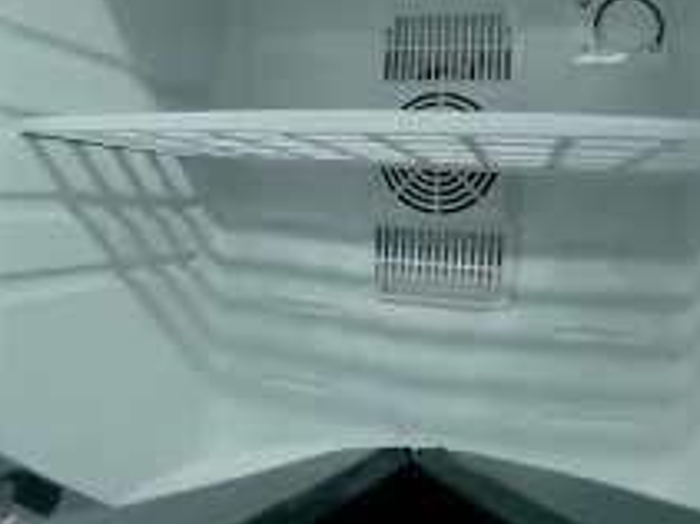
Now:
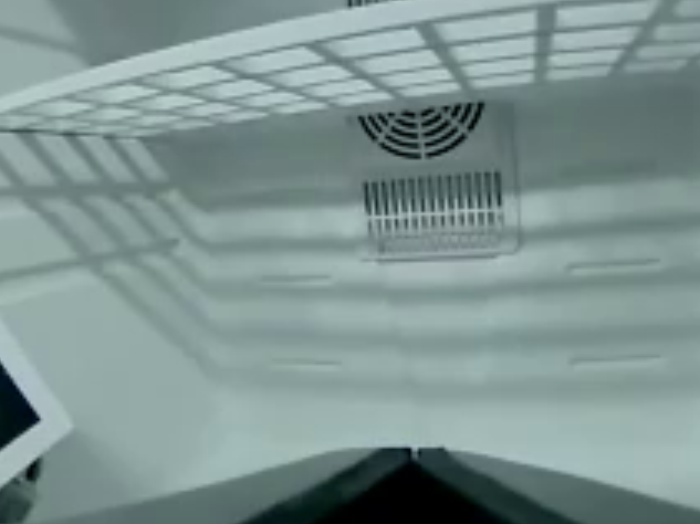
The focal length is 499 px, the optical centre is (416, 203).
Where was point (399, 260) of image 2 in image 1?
[400, 301]
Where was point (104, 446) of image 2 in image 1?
[101, 442]
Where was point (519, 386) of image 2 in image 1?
[494, 431]
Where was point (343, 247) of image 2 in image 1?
[350, 281]
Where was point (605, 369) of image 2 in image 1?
[574, 426]
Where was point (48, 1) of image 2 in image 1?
[111, 21]
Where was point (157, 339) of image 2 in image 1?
[166, 344]
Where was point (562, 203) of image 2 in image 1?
[556, 272]
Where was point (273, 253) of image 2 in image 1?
[284, 279]
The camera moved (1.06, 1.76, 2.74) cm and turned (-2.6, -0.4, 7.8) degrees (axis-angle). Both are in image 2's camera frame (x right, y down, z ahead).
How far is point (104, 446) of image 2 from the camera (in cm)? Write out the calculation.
In image 1: (101, 442)
Lens distortion: too large to triangulate
Depth ≈ 23.7 cm
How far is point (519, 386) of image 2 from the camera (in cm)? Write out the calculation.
In image 1: (494, 431)
Lens distortion: too large to triangulate
Depth ≈ 30.4 cm
